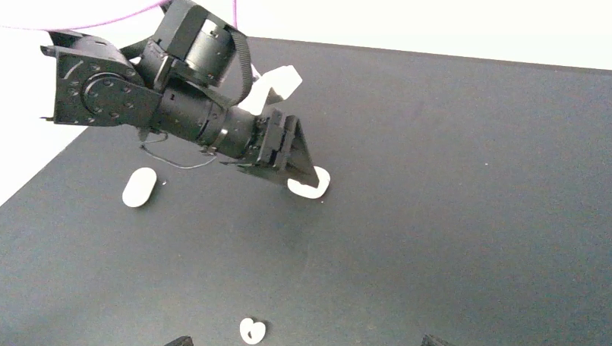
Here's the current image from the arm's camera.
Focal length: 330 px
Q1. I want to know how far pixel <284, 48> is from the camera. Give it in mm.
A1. The camera is 686 mm from pixel <284, 48>.

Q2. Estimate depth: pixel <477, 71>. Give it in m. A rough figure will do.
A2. 0.53 m from the camera.

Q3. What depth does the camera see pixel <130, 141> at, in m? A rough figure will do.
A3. Depth: 0.59 m.

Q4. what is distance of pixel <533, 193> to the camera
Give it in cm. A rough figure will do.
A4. Close to 39 cm.

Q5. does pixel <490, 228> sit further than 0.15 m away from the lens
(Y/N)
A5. Y.

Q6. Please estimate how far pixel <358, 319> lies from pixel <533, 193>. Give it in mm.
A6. The distance is about 251 mm.

